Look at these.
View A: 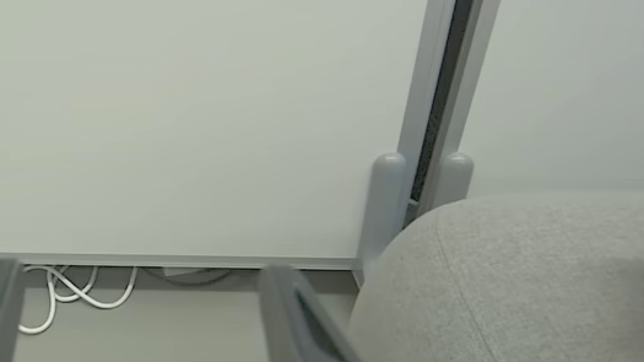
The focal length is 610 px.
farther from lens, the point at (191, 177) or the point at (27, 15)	The point at (191, 177)
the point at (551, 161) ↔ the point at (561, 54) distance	13.9 centimetres
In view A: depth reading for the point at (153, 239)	81.8 centimetres
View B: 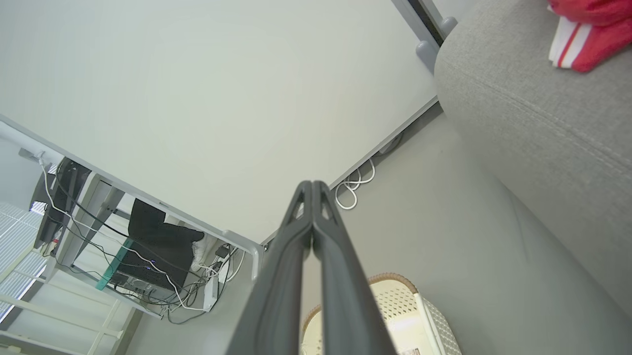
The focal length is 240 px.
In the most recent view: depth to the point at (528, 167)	23.6 centimetres
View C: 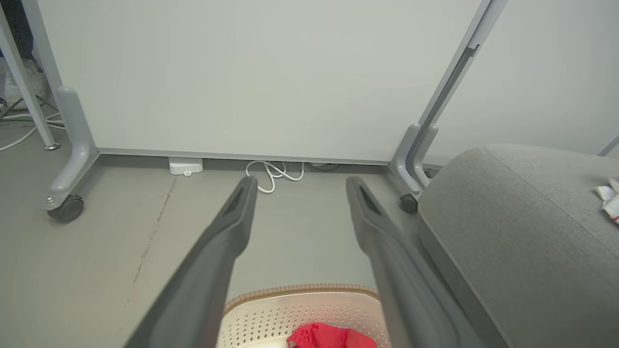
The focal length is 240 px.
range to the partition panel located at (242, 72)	57.4 centimetres
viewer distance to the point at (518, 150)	49.2 centimetres
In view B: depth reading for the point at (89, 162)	77.4 centimetres
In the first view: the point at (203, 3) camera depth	68.0 centimetres
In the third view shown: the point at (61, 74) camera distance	49.0 centimetres
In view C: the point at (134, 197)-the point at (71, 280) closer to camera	The point at (71, 280)
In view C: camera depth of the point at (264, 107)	64.3 centimetres
